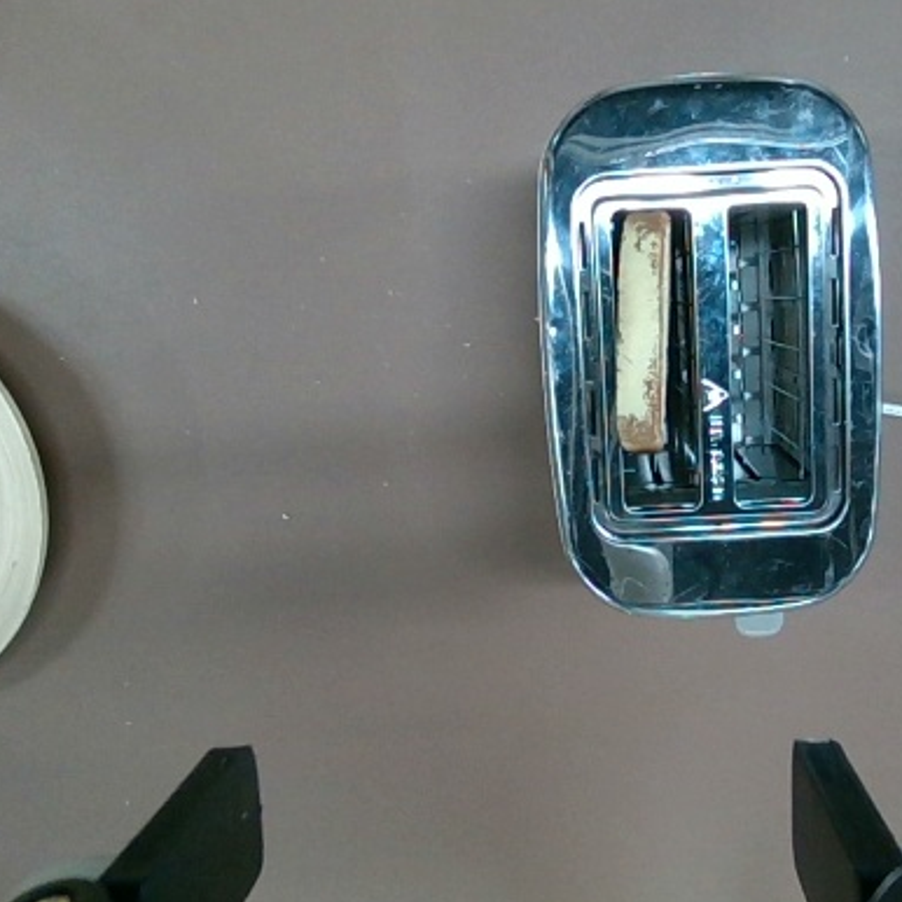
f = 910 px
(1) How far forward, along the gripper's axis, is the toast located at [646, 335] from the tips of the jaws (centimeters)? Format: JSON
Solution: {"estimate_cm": 22.1}
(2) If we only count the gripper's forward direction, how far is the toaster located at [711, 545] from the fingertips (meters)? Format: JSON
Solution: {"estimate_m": 0.255}
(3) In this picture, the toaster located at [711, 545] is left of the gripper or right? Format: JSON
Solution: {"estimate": "right"}
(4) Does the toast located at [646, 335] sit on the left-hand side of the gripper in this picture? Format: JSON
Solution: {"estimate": false}
